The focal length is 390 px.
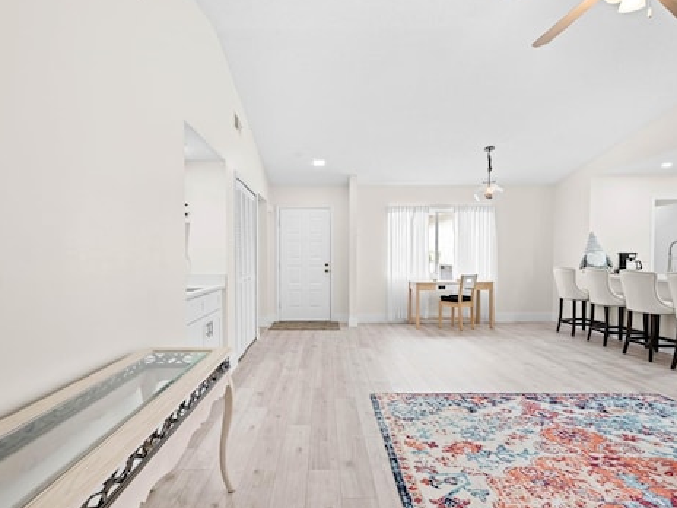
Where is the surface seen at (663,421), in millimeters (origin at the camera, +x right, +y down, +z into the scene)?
(2244, 1163, 2769)

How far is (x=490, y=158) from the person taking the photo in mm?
5904

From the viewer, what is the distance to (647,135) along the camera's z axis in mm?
5128

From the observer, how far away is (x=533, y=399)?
10.3 feet

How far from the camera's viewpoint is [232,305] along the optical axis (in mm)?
3858

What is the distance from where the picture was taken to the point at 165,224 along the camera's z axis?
7.67 ft

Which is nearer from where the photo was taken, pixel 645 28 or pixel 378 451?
pixel 378 451

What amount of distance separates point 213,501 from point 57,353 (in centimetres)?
99

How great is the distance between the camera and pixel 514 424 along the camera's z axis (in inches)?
105

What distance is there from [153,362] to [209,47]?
2.67m

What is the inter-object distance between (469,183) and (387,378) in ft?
14.5

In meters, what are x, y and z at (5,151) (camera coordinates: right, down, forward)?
(-1.01, -0.31, 1.15)

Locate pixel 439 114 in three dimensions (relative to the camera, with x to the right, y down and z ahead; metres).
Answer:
(1.20, -1.65, 4.77)

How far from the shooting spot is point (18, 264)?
120cm

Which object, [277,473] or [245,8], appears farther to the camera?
[245,8]

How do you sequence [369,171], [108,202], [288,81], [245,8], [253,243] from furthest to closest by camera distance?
1. [369,171]
2. [253,243]
3. [288,81]
4. [245,8]
5. [108,202]

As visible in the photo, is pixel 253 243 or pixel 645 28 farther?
pixel 253 243

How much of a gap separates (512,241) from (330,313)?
3.47 metres

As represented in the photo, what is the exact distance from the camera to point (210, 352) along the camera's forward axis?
6.07ft

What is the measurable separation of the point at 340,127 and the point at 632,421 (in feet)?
13.4

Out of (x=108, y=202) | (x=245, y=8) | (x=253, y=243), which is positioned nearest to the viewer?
(x=108, y=202)

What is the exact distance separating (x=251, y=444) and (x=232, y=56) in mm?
3365

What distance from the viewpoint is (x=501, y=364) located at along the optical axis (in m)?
4.22
